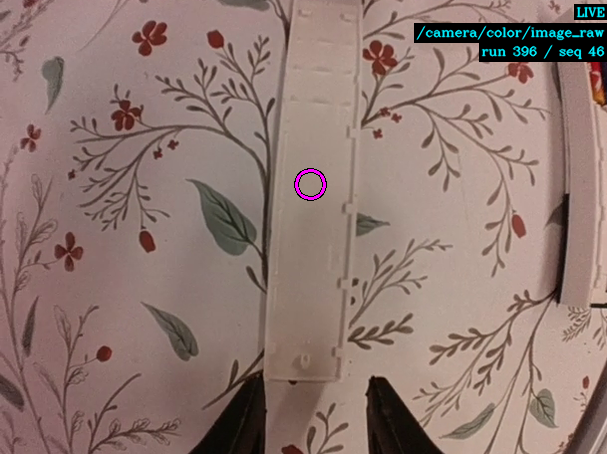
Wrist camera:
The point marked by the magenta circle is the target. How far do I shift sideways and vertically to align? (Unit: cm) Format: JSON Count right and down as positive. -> {"right_cm": -0.2, "down_cm": -4.7}
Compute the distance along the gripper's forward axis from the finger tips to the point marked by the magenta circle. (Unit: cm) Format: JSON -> {"answer_cm": 5.0}
